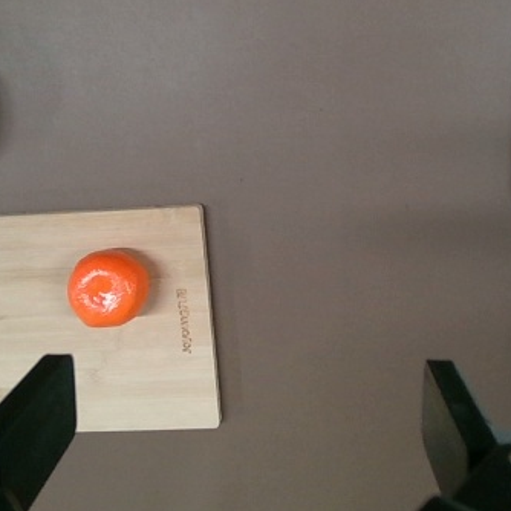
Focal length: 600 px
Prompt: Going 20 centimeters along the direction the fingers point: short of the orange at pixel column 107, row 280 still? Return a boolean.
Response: True

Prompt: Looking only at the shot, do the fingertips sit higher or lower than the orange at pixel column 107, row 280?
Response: Lower

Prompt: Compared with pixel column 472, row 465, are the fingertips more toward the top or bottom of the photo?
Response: Top

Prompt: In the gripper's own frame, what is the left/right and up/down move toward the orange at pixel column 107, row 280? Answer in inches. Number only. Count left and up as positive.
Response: (6.2, -2.9)

